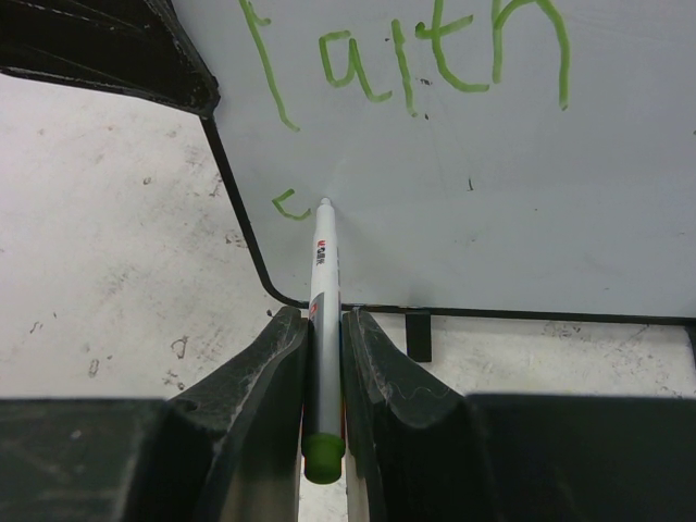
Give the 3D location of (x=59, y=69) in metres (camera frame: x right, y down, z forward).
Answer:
(-0.098, -0.065, 0.155)

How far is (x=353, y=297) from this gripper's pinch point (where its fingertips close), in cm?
10.9

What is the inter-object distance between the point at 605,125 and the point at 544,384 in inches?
5.36

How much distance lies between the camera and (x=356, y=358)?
0.324 ft

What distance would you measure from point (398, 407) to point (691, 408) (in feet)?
0.14

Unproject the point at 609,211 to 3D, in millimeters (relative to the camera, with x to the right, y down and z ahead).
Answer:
(104, -20, 190)

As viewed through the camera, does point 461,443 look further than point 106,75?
No

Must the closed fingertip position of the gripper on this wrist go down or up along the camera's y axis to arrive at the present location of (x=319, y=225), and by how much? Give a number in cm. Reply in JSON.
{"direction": "up", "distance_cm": 3.2}

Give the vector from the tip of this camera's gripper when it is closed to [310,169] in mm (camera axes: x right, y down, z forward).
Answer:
(-8, -57, 49)

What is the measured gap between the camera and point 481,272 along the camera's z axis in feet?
0.74

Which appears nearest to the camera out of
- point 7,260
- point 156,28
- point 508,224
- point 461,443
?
point 461,443

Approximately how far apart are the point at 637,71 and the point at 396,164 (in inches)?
3.37

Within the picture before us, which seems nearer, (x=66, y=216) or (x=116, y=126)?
(x=66, y=216)

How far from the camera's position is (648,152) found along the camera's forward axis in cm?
17.0

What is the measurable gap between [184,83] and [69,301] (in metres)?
0.22

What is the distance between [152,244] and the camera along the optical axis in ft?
1.08

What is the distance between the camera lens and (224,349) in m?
0.28

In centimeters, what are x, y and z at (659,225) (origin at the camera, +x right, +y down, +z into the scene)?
(12.5, -1.4, 19.1)

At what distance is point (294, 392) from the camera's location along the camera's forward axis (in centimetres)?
9.2

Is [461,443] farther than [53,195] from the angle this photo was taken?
No

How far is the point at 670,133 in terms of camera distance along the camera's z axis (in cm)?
16.4

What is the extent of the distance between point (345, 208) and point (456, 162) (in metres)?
0.05

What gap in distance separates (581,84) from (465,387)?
157 mm

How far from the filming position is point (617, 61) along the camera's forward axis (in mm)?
151

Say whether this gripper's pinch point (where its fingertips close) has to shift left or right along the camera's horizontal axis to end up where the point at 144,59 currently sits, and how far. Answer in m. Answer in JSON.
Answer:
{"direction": "left", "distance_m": 0.064}

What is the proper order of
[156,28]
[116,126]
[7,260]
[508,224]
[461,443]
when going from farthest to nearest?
[116,126] → [7,260] → [508,224] → [156,28] → [461,443]

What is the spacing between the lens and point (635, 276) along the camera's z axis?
0.21 metres
